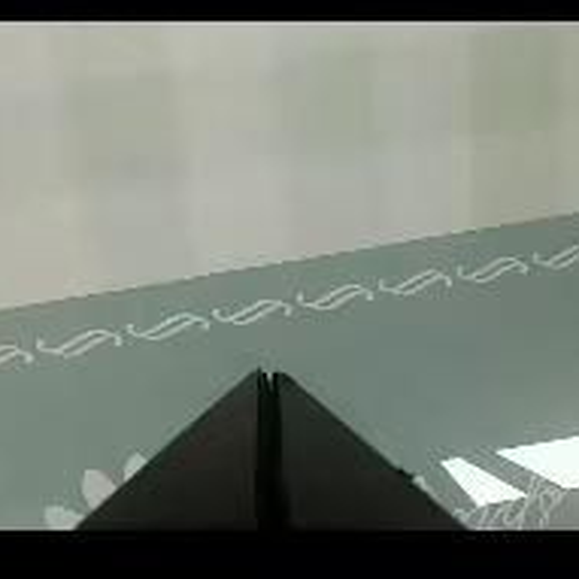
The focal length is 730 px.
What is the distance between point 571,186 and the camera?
1.027 ft

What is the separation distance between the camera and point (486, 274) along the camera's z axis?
0.316 metres

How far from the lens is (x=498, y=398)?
33.3 centimetres

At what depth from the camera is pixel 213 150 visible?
280 millimetres

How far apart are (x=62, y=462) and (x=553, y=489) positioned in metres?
0.228

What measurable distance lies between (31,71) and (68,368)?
0.375 feet

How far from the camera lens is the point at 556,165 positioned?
0.309 meters

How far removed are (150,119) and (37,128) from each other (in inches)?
1.60

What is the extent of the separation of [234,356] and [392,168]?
10.1 cm

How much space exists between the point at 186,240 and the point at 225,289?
0.026 meters

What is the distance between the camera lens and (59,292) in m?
0.282

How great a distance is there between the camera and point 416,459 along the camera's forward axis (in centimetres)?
33.3

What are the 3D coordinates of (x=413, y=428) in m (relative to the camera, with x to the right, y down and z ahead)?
(0.056, 0.063, 0.329)

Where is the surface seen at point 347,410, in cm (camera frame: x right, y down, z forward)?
(2.5, 5.3, 32.0)

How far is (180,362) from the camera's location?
29.9 centimetres

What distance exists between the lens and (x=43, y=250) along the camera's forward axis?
0.277m

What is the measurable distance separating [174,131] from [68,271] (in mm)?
68

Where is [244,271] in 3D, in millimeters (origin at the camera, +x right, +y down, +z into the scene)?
(-18, -7, 295)
